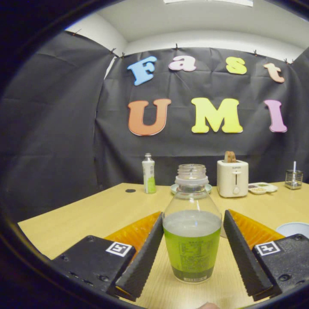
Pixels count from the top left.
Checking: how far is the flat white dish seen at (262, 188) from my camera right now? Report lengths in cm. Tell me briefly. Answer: Around 49.9 cm.
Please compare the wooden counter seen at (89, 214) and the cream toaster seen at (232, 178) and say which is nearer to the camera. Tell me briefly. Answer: Looks like the wooden counter.
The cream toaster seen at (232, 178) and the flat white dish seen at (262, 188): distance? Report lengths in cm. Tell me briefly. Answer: ~21.2 cm
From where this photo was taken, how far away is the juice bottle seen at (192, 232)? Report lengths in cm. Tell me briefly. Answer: It's 9.9 cm away.
